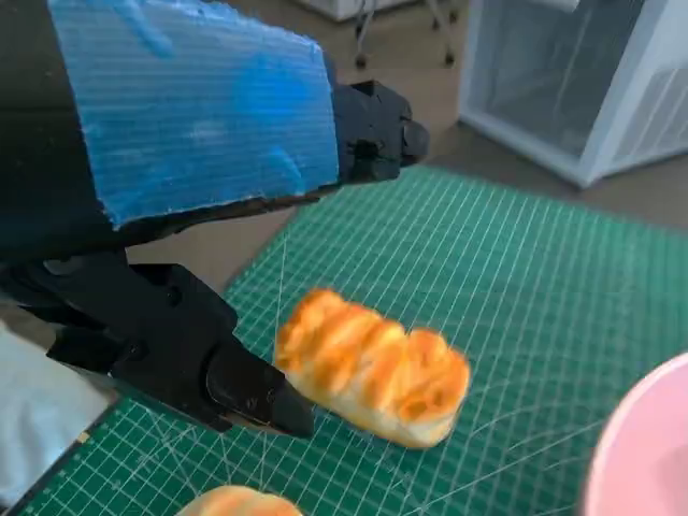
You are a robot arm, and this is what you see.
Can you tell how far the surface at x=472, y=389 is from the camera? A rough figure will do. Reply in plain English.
The depth of the surface at x=472, y=389 is 26 centimeters.
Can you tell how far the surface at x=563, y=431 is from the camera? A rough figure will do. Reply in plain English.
The depth of the surface at x=563, y=431 is 24 centimeters.
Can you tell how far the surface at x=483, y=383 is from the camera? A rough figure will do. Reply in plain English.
The depth of the surface at x=483, y=383 is 26 centimeters.
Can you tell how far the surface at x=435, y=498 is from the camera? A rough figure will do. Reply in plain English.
The depth of the surface at x=435, y=498 is 22 centimeters.
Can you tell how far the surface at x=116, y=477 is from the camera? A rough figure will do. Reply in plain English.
The depth of the surface at x=116, y=477 is 23 centimeters.
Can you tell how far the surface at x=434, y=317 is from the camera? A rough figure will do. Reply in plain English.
The depth of the surface at x=434, y=317 is 29 centimeters.
